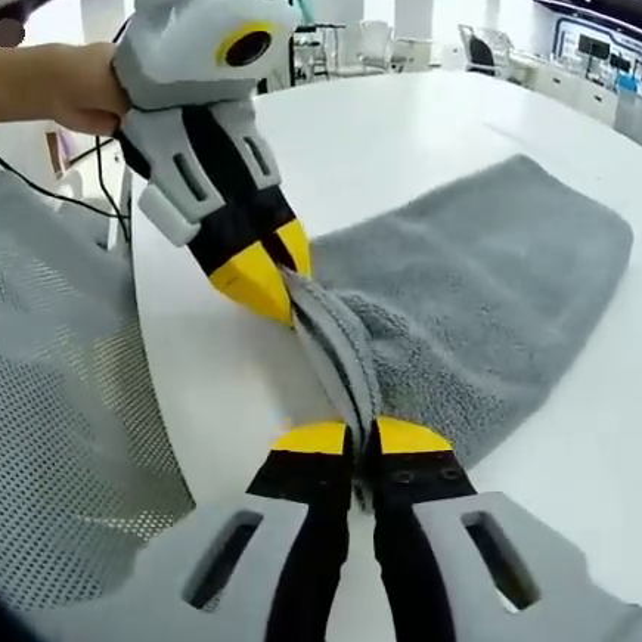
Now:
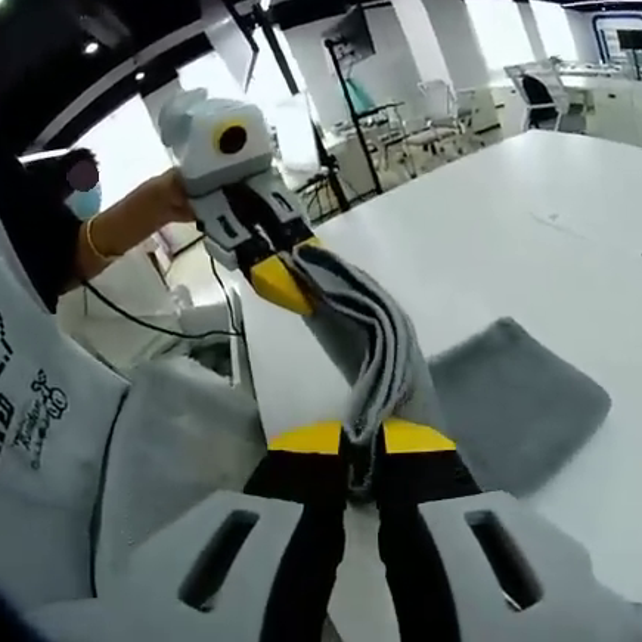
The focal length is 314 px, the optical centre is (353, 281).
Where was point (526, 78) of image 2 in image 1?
[474, 40]
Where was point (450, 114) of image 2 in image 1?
[384, 55]
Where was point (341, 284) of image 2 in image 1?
moved
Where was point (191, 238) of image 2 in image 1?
[89, 144]
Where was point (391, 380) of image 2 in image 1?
moved
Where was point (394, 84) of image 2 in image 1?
[339, 12]
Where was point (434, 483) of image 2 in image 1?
on the gripper
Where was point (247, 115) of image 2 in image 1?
moved
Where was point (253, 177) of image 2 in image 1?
moved
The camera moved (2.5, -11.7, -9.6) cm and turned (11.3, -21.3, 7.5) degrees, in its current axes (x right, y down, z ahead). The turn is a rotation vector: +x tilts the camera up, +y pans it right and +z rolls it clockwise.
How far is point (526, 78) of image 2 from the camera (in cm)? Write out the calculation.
Same point in image 1: (474, 40)
Lens distortion: too large to triangulate
Depth ≈ 186.6 cm
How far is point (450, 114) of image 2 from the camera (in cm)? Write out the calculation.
Same point in image 1: (384, 55)
Lens distortion: too large to triangulate
Depth ≈ 287.1 cm
